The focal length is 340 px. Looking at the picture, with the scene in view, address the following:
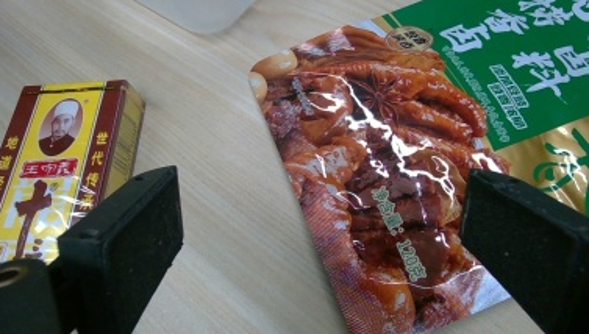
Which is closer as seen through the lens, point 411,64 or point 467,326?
point 467,326

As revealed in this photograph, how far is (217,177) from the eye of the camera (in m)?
0.177

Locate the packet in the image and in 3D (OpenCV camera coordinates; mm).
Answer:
(399, 163), at (50, -2, 162)

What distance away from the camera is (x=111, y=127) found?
16.7 centimetres

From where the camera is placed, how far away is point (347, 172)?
16.4 cm

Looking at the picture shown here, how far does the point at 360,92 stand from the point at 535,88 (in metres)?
0.088

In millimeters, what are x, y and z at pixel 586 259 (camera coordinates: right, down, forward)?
(52, 17, 61)

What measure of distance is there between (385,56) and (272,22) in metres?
0.077

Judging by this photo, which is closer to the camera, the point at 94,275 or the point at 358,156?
the point at 94,275

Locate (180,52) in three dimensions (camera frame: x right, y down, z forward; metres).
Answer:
(-0.072, -0.073, 0.212)

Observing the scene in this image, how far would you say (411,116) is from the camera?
0.170 meters

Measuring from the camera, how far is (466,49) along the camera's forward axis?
0.184 meters

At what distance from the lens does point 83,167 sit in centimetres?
15.9

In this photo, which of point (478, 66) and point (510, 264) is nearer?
point (510, 264)

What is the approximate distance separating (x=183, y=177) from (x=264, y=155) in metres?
0.044

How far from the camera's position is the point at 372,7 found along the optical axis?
214mm

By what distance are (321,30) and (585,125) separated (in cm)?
14.8

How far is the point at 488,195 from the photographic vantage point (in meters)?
0.084
